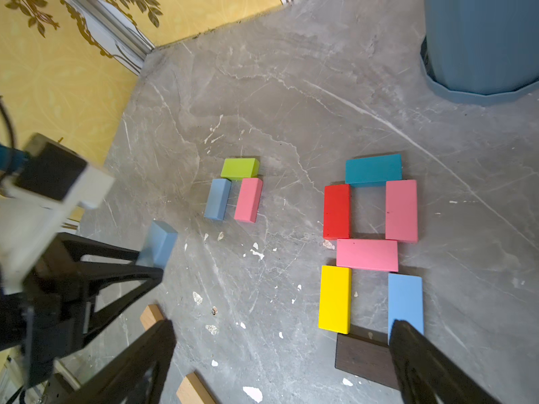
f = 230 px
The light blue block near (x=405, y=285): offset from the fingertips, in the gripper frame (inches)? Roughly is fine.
5 to the right, 3 down, 4 forward

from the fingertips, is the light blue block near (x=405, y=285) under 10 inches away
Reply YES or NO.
YES.

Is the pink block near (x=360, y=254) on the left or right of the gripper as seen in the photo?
right

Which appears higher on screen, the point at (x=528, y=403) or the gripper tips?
The gripper tips.

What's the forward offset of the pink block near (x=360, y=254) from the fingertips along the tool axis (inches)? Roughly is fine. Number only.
5

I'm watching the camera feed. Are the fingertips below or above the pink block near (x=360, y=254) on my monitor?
Below.

